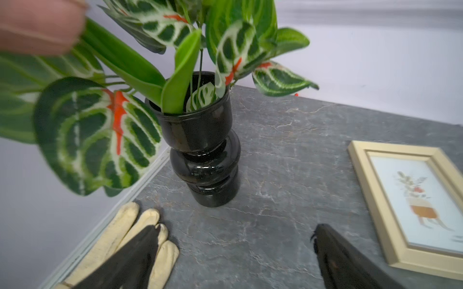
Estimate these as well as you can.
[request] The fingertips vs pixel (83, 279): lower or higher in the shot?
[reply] higher
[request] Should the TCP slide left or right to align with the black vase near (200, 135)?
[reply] left
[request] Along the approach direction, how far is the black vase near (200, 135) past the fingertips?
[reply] approx. 9.5 centimeters
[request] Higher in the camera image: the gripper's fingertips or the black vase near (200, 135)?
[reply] the black vase near (200, 135)
